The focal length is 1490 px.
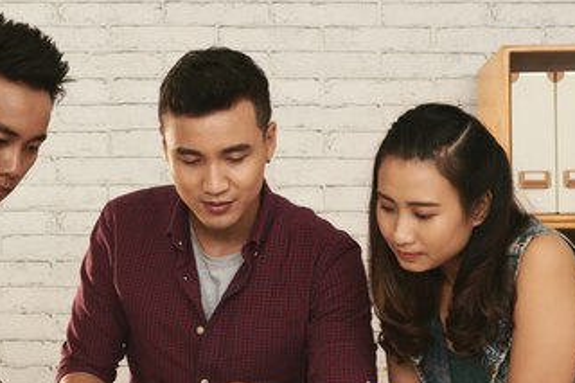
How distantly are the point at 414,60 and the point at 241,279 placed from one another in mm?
1455

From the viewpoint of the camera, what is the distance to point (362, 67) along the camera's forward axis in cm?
393

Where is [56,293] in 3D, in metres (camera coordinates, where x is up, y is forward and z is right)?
(-0.27, 3.87, -0.60)

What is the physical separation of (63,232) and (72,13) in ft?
1.90

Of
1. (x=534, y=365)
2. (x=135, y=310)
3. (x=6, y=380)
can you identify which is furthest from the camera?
(x=6, y=380)

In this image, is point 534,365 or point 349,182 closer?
point 534,365

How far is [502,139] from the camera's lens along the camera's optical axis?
362cm

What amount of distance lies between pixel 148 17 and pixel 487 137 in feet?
5.53

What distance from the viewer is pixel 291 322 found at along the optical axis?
2.62 m

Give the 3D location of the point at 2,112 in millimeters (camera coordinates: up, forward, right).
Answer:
(133, 2485, -481)

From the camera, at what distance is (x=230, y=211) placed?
2561 mm

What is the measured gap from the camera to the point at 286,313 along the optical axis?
262 centimetres

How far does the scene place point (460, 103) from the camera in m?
3.94

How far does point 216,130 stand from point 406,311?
445 millimetres

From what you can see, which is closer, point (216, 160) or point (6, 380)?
point (216, 160)

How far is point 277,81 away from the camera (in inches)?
154

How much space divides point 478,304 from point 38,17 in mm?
1966

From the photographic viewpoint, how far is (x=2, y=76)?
2483mm

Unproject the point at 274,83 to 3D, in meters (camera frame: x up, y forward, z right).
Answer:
(0.28, 3.93, -0.04)

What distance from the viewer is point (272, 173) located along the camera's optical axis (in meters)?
3.92

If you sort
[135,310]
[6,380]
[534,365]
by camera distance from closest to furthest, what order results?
[534,365] → [135,310] → [6,380]

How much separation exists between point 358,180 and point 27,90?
157 cm

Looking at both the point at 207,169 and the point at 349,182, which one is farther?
the point at 349,182
